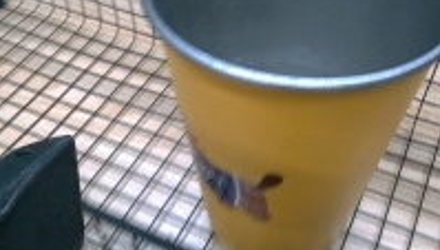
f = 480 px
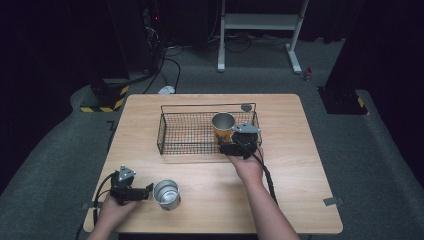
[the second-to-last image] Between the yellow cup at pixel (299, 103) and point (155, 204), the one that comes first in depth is the yellow cup at pixel (299, 103).
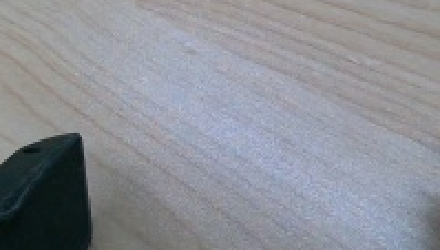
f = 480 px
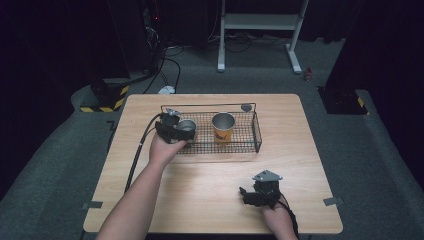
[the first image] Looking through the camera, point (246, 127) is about 122 millimeters away.
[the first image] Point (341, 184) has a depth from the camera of 144 millimeters.
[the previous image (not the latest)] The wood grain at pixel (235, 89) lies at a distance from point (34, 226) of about 62 millimeters.
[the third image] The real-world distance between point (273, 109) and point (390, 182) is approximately 32 millimeters.
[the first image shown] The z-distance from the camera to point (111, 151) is 242 millimeters.
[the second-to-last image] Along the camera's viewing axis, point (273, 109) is 116 millimeters out.
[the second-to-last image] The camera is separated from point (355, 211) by 102 millimeters.
